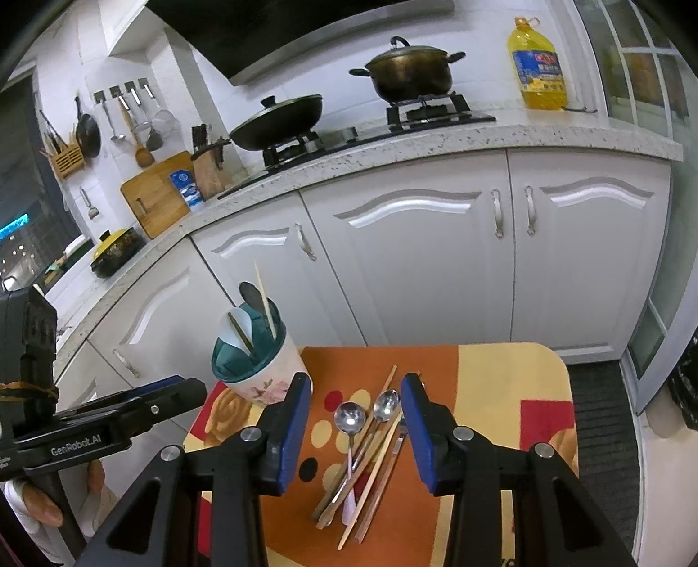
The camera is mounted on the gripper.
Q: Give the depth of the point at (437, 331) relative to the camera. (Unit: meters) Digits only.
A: 0.746
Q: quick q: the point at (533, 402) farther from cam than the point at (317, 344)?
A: No
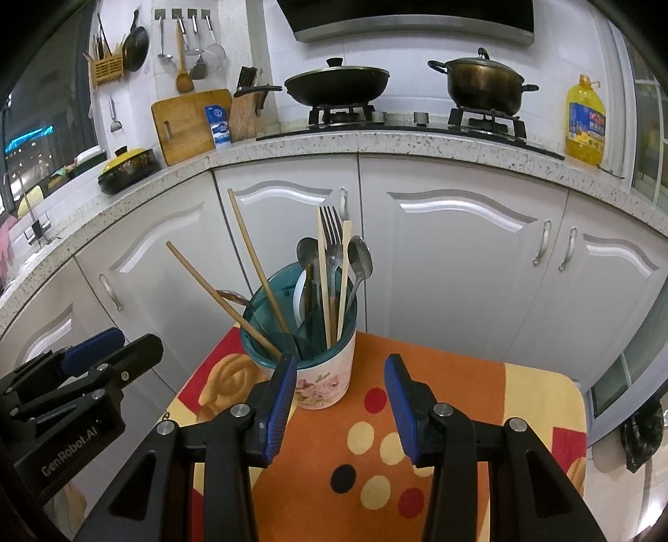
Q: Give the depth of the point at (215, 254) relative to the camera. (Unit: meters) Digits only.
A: 0.747
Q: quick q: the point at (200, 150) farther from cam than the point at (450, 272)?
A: Yes
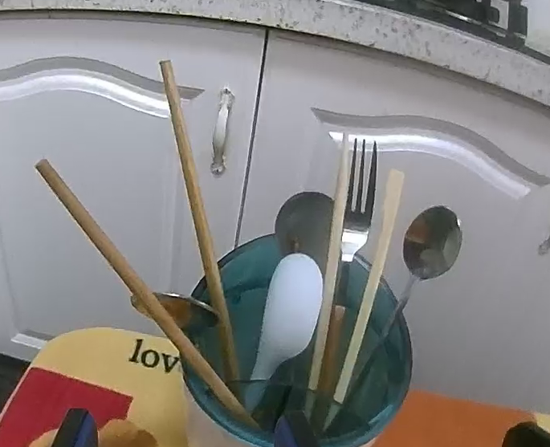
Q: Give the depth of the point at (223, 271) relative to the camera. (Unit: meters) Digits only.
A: 0.267
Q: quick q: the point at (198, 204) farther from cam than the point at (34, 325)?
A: No
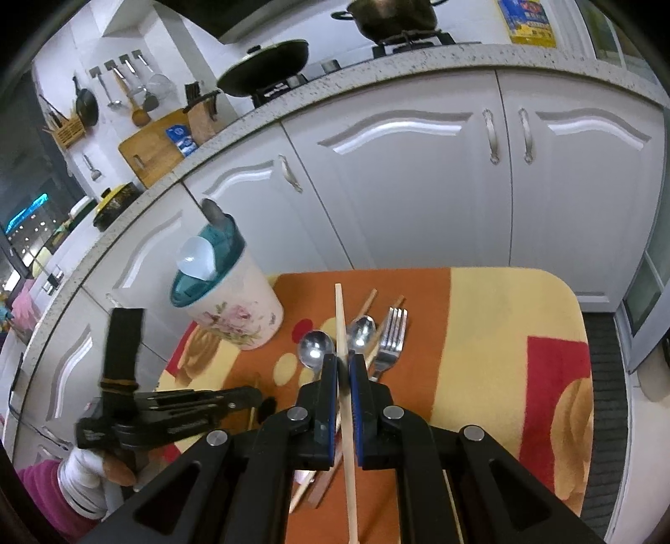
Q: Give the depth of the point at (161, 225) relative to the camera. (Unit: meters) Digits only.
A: 0.647
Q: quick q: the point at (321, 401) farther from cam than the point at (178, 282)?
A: No
